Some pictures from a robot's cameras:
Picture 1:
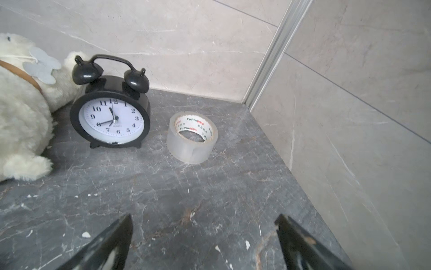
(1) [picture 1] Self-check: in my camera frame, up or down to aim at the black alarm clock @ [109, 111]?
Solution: up
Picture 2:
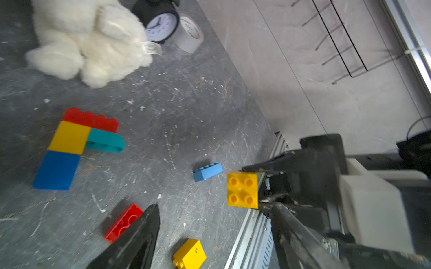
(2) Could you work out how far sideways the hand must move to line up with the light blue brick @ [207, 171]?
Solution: 16 mm left
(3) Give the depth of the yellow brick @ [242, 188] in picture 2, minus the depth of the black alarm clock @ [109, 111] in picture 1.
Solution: -74 mm
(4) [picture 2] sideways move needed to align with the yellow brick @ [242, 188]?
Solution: 27 mm right
